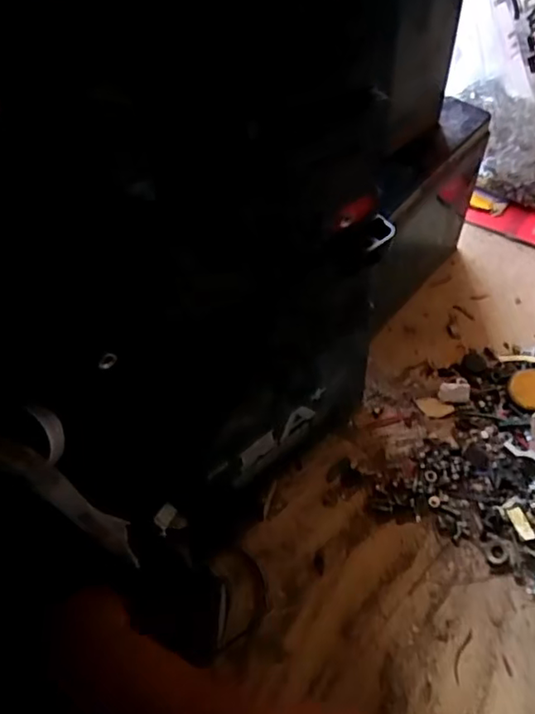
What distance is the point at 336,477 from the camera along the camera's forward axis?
514 millimetres

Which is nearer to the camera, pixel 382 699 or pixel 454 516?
pixel 382 699

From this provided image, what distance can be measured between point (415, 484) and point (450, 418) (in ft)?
0.237

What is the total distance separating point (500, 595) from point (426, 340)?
237 millimetres

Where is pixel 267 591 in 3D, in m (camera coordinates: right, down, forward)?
(0.000, 0.181, 0.468)

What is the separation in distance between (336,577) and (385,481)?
0.088m

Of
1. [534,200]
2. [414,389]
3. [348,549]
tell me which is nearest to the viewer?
[348,549]

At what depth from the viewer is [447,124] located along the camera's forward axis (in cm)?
49.6

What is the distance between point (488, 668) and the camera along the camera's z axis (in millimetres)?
435

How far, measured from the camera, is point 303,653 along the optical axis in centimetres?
44.9

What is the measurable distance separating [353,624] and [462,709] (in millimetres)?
89

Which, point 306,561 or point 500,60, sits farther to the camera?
point 500,60

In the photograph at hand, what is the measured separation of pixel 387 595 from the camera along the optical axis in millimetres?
464

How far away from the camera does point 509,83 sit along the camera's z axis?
73.1cm

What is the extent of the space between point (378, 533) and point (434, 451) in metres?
0.088

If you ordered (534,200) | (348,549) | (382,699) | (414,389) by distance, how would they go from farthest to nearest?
1. (534,200)
2. (414,389)
3. (348,549)
4. (382,699)

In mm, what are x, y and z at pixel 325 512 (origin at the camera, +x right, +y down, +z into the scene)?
(48, 129, 501)

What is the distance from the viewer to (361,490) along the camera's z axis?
1.652ft

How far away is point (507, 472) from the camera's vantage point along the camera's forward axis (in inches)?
19.43

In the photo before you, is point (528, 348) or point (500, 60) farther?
point (500, 60)

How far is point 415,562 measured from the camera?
47.6 cm

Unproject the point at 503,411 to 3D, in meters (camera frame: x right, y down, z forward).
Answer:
(0.210, 0.048, 0.528)

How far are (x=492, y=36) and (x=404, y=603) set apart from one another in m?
0.586
